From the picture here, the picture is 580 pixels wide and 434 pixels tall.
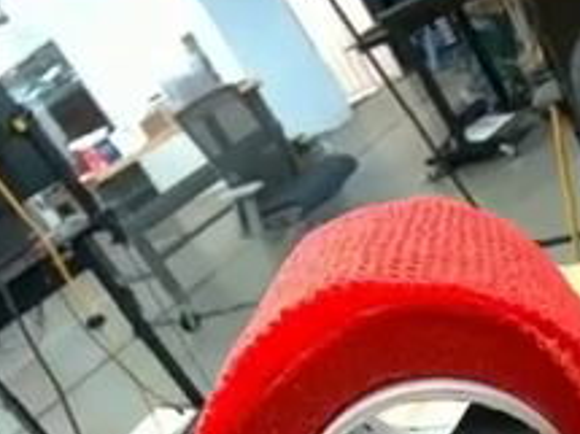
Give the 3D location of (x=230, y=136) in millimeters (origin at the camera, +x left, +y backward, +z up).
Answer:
(249, -4245, 371)

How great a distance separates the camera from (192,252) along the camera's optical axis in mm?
4397

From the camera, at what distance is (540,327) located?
0.276ft

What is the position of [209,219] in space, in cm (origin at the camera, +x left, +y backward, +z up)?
(36.2, -441.9, -1.7)

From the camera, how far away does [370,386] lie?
0.292ft

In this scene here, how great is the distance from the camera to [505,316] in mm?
85

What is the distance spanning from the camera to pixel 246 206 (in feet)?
13.86

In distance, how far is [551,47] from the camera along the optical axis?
0.59 metres

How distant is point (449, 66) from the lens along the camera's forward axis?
15.559ft

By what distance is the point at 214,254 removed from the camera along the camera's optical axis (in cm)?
440.3

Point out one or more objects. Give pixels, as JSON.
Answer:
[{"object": "red bandage roll", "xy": [403, 427]}]
